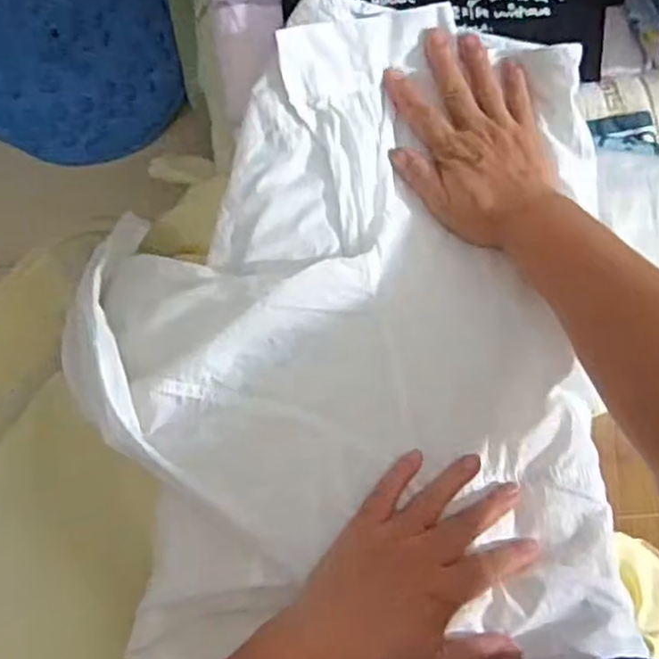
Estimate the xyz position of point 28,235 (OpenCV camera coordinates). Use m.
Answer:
(-0.447, -0.141, 1.135)

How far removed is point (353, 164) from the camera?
1.653ft

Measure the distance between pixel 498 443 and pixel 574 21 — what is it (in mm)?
333

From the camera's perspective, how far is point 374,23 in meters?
0.515

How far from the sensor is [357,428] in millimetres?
446

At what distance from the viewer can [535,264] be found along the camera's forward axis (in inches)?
18.16

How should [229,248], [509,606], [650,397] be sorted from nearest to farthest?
1. [650,397]
2. [509,606]
3. [229,248]

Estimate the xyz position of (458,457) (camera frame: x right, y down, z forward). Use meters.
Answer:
(0.083, 0.082, 0.449)

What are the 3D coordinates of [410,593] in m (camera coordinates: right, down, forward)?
(0.045, 0.142, 0.382)

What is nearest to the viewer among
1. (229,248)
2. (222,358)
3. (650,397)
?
(650,397)

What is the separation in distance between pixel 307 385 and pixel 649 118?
0.345 metres

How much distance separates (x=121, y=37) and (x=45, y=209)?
318 mm

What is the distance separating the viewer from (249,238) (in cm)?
49.0

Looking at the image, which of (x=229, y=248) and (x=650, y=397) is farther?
(x=229, y=248)

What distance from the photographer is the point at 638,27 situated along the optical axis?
548mm

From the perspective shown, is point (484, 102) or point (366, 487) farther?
point (484, 102)

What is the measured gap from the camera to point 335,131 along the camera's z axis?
0.512 meters

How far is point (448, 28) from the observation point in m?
0.524

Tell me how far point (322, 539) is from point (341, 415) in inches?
2.93

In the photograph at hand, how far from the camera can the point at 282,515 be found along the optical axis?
41.9 centimetres

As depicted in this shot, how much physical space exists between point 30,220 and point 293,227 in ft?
2.537

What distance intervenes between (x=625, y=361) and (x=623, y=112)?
0.855 feet

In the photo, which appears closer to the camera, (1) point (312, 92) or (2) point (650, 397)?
(2) point (650, 397)
